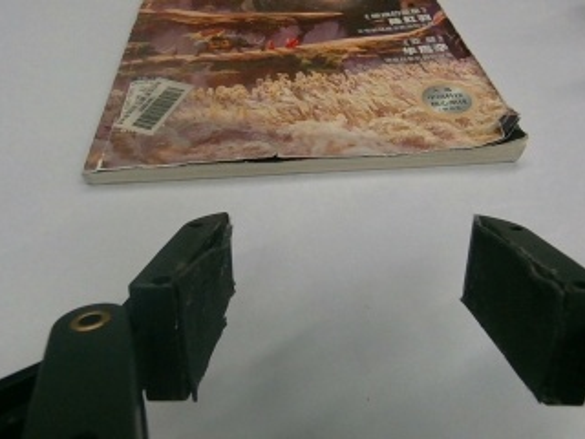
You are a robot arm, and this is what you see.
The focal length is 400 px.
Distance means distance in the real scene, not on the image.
distance point (373, 273) to point (490, 68) = 16.2 cm
distance point (220, 246) to point (202, 192) = 8.0 cm
distance point (227, 46) to point (116, 222) = 12.3 cm
